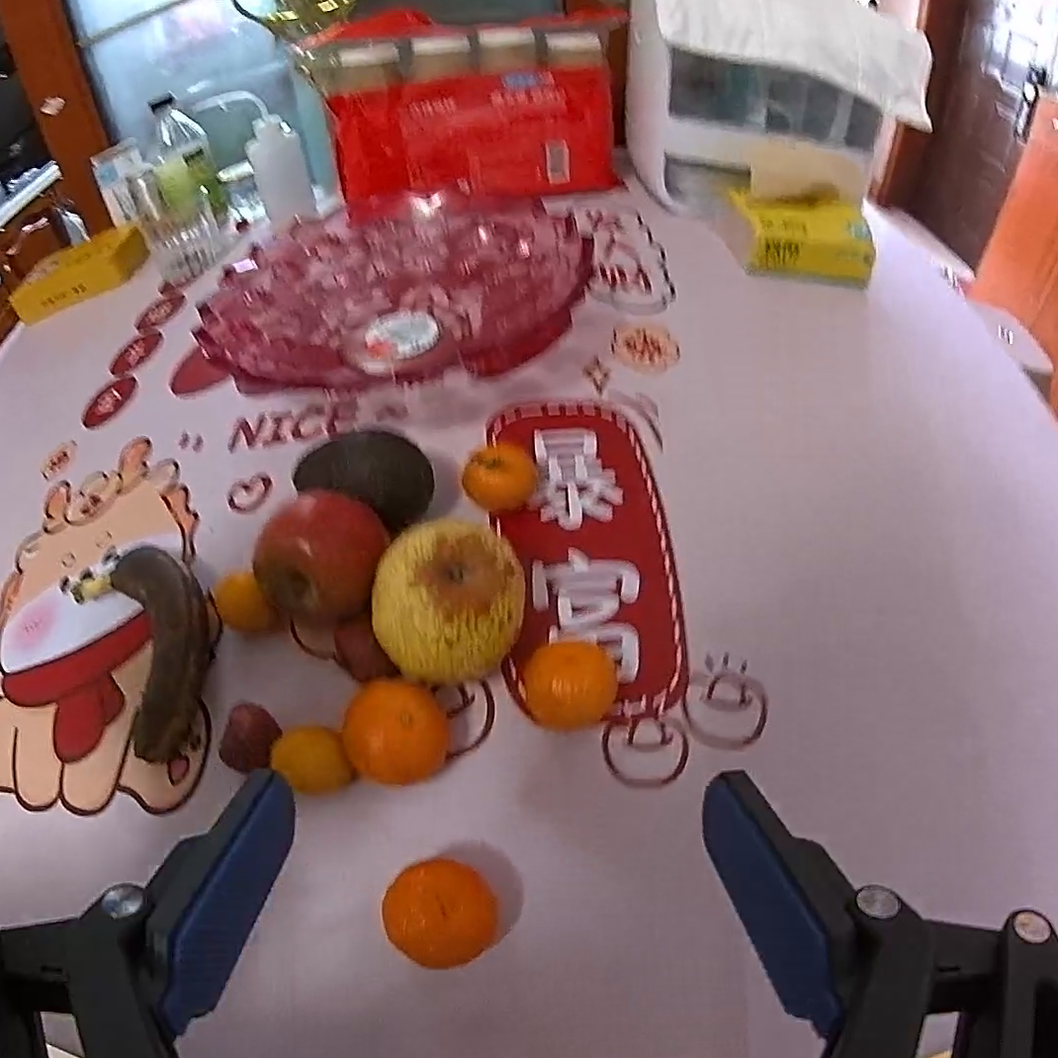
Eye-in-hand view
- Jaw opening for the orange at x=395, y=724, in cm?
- 4.4cm.
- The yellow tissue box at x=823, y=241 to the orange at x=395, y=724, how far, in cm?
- 52.2cm.
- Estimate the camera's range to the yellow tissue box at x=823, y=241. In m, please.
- 0.402m.
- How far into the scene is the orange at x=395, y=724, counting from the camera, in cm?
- 23.5cm.
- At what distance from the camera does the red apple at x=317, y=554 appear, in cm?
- 25.1cm.
